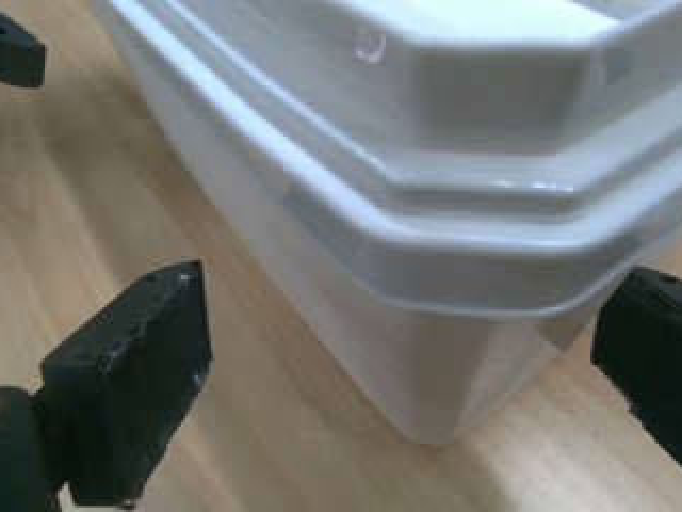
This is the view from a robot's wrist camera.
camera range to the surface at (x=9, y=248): 23.0 cm
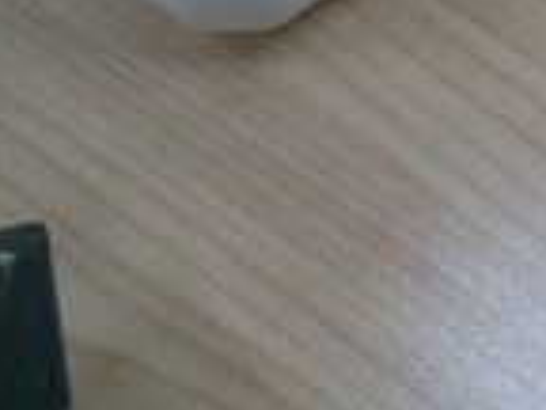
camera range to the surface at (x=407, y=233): 10.5 cm
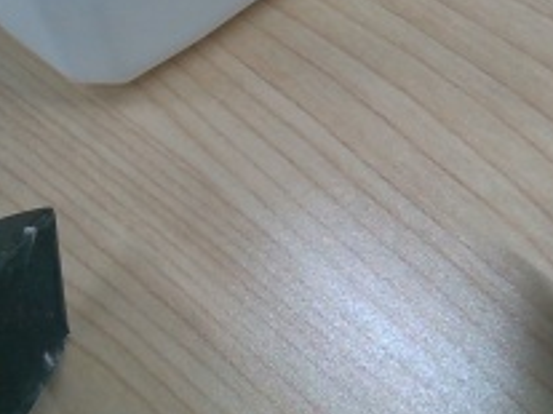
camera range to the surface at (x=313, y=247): 10.8 cm
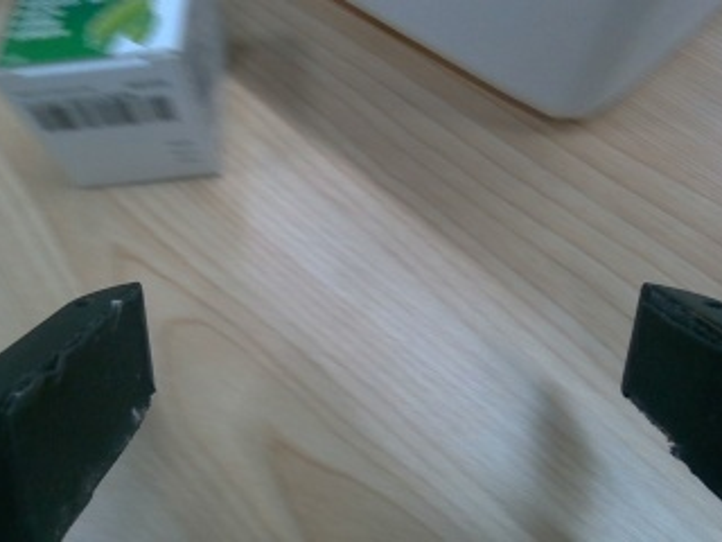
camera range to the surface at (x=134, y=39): 11.4 cm
